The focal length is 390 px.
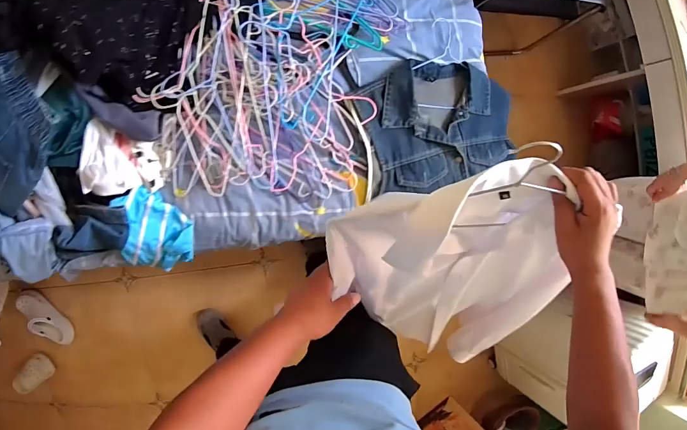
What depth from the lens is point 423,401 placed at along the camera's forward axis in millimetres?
1538

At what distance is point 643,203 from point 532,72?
0.947m

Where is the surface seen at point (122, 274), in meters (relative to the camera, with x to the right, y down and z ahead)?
(-0.793, 0.219, 1.243)

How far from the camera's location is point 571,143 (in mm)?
1790

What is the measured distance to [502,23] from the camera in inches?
56.38

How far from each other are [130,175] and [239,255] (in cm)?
60.1

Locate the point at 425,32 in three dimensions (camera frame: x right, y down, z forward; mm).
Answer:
(207, -454, 891)

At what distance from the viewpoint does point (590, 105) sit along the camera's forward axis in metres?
1.578

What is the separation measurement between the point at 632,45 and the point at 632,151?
0.519m

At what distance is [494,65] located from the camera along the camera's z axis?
1575 mm

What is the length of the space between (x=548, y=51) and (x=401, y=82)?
1.138 m

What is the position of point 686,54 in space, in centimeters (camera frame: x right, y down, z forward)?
(109.4, -49.5, 80.4)

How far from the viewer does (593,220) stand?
0.375 meters

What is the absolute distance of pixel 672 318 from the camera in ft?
2.626

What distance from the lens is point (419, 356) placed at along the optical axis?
1475mm

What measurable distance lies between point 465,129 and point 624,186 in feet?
1.779

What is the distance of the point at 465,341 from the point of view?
912mm

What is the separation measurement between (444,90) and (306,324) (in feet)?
2.227
